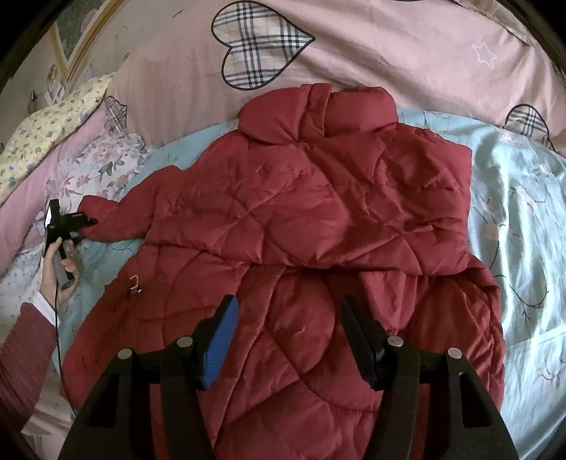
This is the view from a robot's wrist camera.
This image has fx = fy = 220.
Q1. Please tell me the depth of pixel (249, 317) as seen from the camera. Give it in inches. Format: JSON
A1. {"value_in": 7.4}

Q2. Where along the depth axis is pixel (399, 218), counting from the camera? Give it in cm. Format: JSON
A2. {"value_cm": 18.9}

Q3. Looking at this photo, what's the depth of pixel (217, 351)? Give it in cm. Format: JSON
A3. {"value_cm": 7.8}

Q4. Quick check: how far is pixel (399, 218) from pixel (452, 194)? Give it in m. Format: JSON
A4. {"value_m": 0.065}

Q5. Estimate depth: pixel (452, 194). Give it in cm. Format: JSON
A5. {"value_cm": 16.6}

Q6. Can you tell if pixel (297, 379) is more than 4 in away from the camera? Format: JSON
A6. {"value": true}

